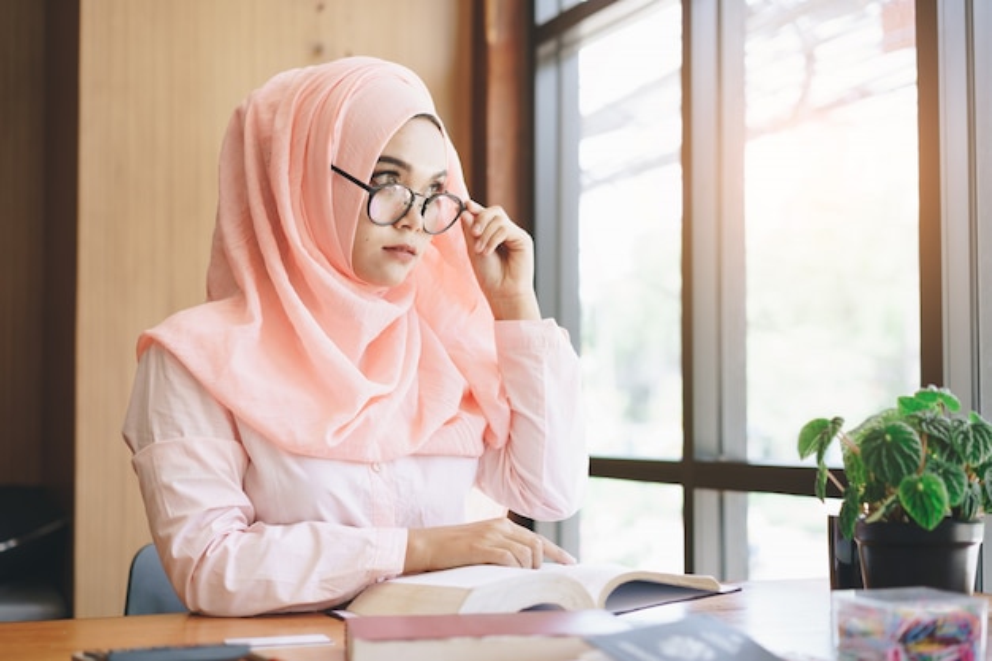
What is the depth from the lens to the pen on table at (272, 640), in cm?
111.4
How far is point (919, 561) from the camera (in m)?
1.102
